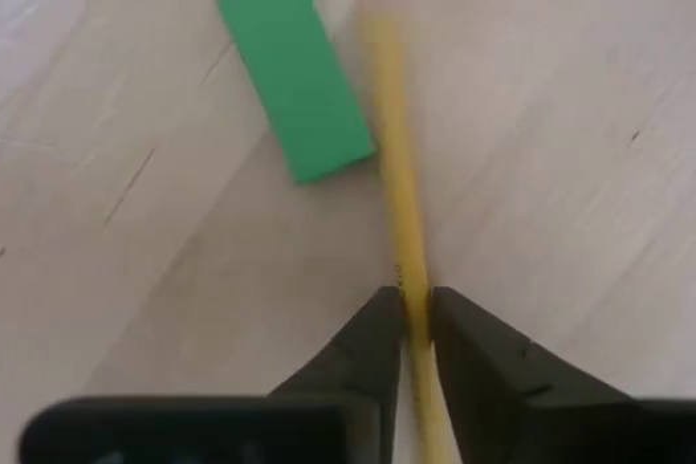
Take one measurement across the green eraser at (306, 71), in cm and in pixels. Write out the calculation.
True size ≈ 1.8 cm
Endpoints: (258, 93), (336, 59)
Size in pixels = √((336 - 258)² + (93 - 59)²) = 85 px
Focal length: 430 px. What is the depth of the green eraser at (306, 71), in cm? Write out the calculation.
Distance from the camera = focal length × true size / size in pixels = 430 × 1.8 / 85 = 9.1 cm
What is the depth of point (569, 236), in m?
0.10
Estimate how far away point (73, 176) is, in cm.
9.4
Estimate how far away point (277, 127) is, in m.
0.09
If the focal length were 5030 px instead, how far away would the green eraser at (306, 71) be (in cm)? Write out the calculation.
Distance from the camera = focal length × true size / size in pixels = 5030 × 1.8 / 85 = 106.5 cm
